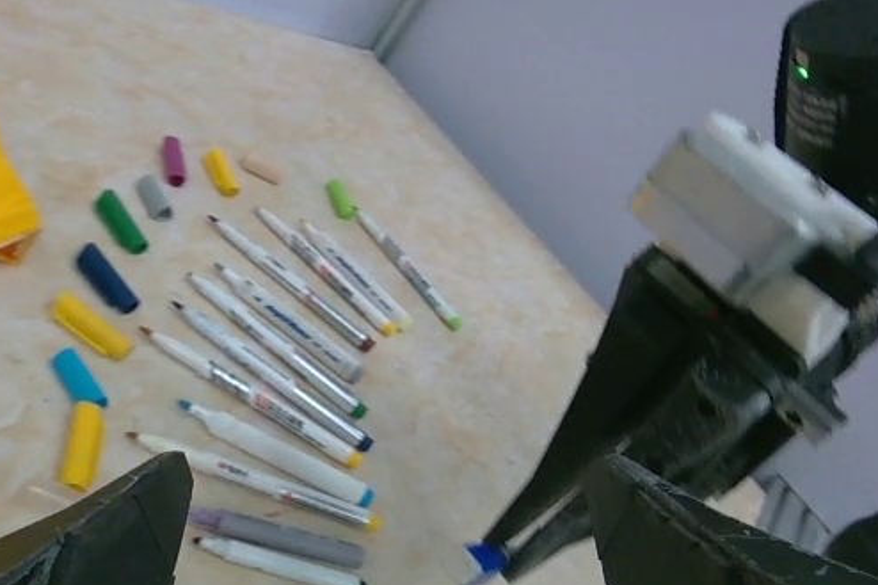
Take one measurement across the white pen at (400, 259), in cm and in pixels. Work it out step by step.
Physical span ≈ 12.9 cm
Edges: (358, 210), (459, 327)
Span in the image = √((459 - 358)² + (327 - 210)²) = 155 px
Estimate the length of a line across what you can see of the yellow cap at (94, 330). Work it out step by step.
Physical span ≈ 4.0 cm
Edges: (57, 301), (125, 355)
Span in the image = √((125 - 57)² + (355 - 301)²) = 87 px
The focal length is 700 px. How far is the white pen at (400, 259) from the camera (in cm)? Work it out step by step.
Depth = focal length × physical span / span in the image = 700 × 12.9 / 155 = 58.3 cm
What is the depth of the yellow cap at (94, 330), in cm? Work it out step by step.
Depth = focal length × physical span / span in the image = 700 × 4.0 / 87 = 32.2 cm
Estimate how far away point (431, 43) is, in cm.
89.1
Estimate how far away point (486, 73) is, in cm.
85.5
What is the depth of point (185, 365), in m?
0.36
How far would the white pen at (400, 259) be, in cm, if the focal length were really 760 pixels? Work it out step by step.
Depth = focal length × physical span / span in the image = 760 × 12.9 / 155 = 63.3 cm
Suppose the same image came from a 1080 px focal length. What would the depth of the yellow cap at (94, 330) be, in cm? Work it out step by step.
Depth = focal length × physical span / span in the image = 1080 × 4.0 / 87 = 49.7 cm
